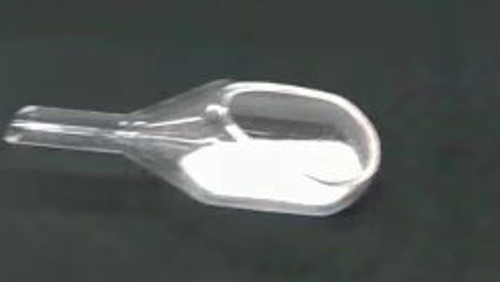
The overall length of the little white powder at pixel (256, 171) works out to 0.05 meters.
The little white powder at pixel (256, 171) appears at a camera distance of 0.37 meters.
